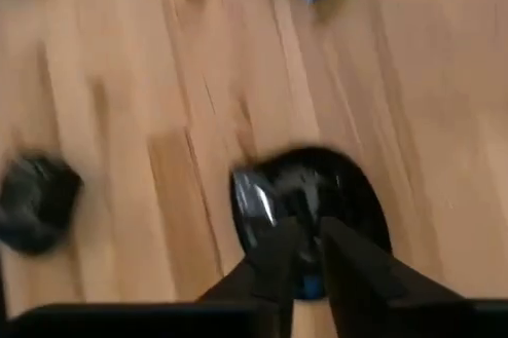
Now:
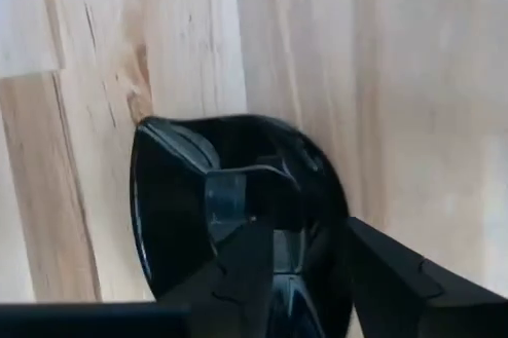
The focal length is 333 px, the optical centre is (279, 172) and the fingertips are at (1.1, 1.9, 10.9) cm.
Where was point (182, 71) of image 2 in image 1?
[272, 113]
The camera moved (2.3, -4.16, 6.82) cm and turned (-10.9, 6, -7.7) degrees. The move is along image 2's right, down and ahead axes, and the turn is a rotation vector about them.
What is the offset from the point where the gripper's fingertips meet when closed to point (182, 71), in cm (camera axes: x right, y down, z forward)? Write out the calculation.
Match in image 1: (272, 113)
Lens distortion: small
With the camera's turn undone = (272, 113) rotated by (10.9, -6, 7.7) degrees = (248, 41)
Disparity in x = 248 - 182 = 66 px
Pixels from centre = 248 - 279 = -31 px
Depth = (focal length * move right - pixels from centre * move ahead) / disparity = (333 * 2.3 - (-31) * 6.82) / 66 = (765.9 - (-211.42)) / 66 = 977.32 / 66 = 14.8 cm
Right of the camera = (x - centre x) * depth / focal length = (182 - 279) * 14.8 / 333 = -4.3 cm
Down from the camera = (y - centre y) * depth / focal length = (71 - 172) * 14.8 / 333 = -4.5 cm
From the fingertips = (right, down, depth) - fingertips = (-4.3, -4.5, 14.8) - (1.1, 1.9, 10.9) = (-5.4, -6.4, 3.9) cm
Would the fingertips close on that exact spot? no
